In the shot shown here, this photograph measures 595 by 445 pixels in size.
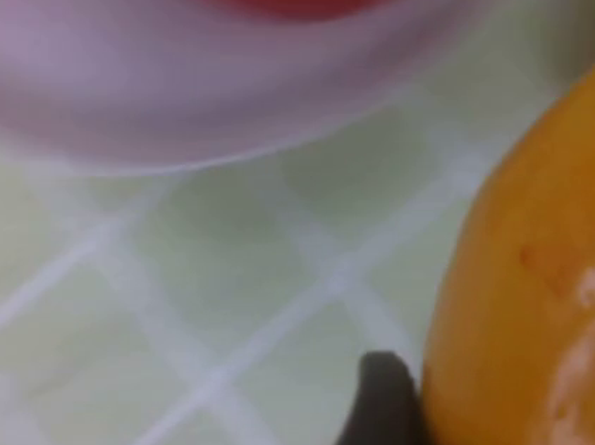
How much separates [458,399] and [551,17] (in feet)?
0.548

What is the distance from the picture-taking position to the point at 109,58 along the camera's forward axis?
0.774ft

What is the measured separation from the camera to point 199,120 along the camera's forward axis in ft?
0.759

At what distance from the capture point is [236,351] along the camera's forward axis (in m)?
0.224

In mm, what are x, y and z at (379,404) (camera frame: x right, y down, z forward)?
(10, 22, 101)

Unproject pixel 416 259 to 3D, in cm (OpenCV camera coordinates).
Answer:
(3.2, 1.0, 22.7)

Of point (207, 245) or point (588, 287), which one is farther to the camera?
point (207, 245)

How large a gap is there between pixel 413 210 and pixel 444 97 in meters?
0.032

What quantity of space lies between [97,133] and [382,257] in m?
0.083

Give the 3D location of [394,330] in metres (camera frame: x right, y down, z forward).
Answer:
(0.026, 0.029, 0.224)

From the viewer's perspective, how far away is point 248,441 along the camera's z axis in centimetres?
22.0

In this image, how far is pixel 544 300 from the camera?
0.083m

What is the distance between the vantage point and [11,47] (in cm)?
23.3

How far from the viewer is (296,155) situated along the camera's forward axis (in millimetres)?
230

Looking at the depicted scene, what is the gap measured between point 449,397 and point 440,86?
150 mm

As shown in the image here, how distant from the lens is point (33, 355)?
22.5 centimetres

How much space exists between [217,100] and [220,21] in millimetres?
22

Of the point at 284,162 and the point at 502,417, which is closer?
the point at 502,417

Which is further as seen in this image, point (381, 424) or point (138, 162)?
point (138, 162)

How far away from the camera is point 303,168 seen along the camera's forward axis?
22.9 centimetres
